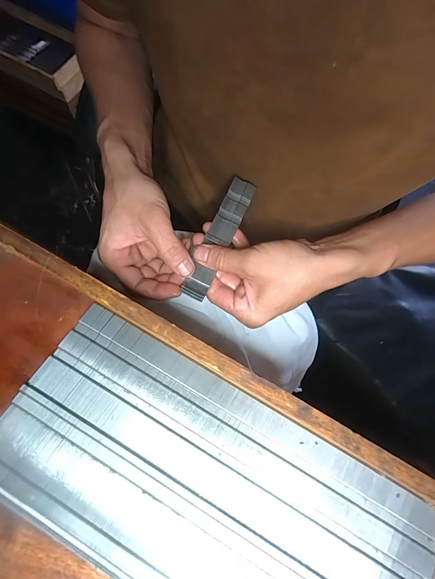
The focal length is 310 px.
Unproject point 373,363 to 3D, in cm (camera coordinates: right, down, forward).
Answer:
(33.6, 16.0, 67.4)

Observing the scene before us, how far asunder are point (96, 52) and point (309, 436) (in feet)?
1.407

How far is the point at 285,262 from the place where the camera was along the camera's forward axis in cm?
26.9

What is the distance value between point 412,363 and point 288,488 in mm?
576

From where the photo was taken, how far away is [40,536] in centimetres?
20.1

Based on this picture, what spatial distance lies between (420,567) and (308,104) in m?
0.333

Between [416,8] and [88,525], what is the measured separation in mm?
365

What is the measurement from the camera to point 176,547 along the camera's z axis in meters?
0.202

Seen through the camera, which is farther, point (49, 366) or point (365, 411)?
point (365, 411)

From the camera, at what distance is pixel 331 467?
0.223m

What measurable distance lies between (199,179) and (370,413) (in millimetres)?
576

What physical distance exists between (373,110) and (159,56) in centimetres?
19.1

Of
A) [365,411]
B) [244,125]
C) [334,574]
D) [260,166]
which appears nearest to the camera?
[334,574]

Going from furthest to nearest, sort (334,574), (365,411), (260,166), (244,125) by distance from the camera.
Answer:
(365,411) → (260,166) → (244,125) → (334,574)

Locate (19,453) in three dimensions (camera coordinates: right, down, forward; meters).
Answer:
(-0.135, 0.112, 0.214)

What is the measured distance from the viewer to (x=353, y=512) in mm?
214

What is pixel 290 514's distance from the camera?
212 millimetres

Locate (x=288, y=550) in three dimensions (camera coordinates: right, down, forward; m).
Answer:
(0.046, 0.171, 0.205)

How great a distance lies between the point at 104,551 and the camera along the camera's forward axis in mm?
200

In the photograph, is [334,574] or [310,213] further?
[310,213]

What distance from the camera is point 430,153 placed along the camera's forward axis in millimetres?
240

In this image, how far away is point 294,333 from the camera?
431 millimetres

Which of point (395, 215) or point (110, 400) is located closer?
point (110, 400)
